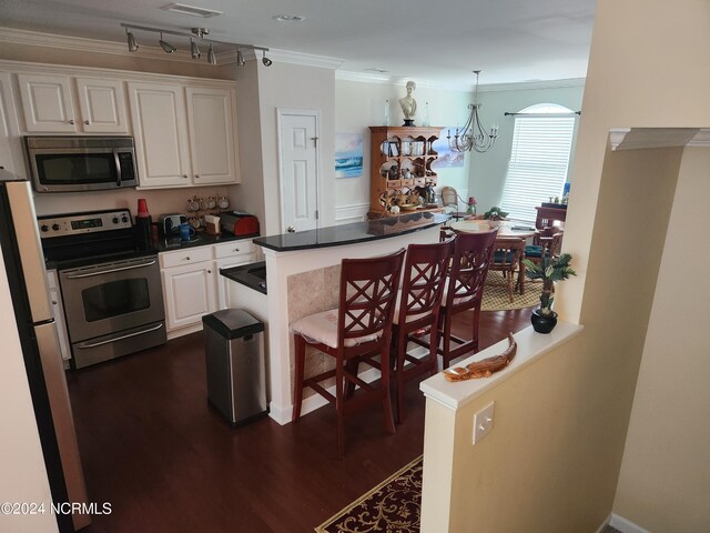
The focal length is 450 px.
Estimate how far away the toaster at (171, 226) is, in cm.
432.8
